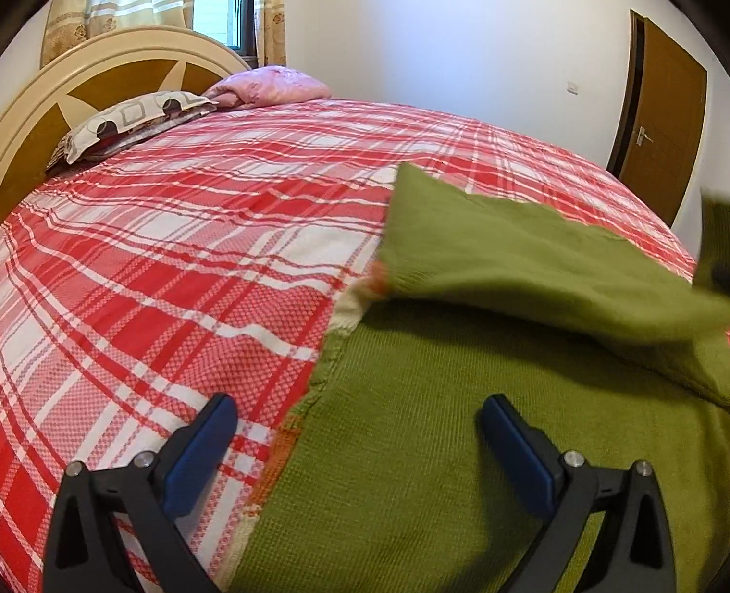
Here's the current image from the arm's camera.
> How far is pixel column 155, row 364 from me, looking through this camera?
11.0 cm
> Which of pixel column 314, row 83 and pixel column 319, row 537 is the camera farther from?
pixel column 314, row 83
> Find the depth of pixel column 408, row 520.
7.3 cm
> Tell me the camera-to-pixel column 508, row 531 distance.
6.8 cm
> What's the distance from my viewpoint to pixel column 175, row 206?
24.8 cm
